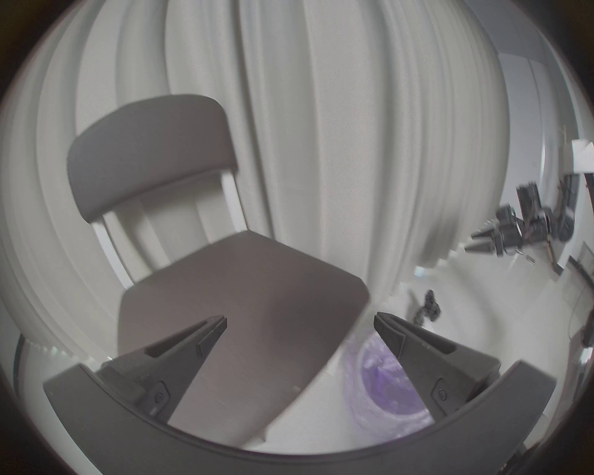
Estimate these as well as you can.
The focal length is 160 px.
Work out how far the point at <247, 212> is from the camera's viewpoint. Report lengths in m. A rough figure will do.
Roughly 0.44 meters.
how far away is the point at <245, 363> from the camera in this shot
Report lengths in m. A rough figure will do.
0.14 meters from the camera.
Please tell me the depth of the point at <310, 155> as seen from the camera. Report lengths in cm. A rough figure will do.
Somewhere near 34 centimeters.
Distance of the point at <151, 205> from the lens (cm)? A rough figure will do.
About 32 centimeters from the camera.
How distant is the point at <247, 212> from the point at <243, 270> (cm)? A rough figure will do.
Just about 21 centimeters.
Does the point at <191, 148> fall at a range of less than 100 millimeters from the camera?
No.
